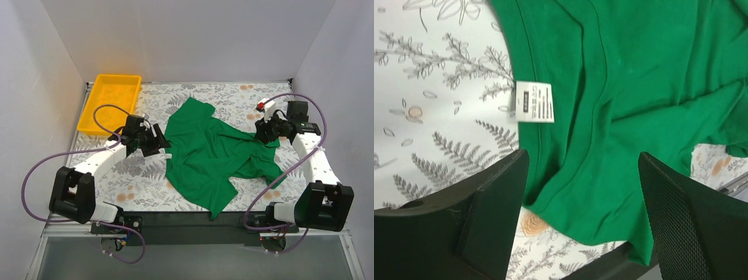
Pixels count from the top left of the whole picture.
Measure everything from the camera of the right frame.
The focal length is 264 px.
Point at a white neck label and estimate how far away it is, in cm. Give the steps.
Location: (536, 102)
Endpoints: (534, 82), (534, 122)
Apparent span = 122 − 82 = 40 px
Physical span ≈ 3.1 cm
Depth = focal length × physical span ÷ apparent span = 264 × 3.1 ÷ 40 = 20.5 cm
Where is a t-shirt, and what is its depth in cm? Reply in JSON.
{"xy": [656, 50], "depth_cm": 24.7}
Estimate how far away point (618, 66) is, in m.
0.236
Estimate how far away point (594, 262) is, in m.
0.369
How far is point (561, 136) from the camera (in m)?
0.225
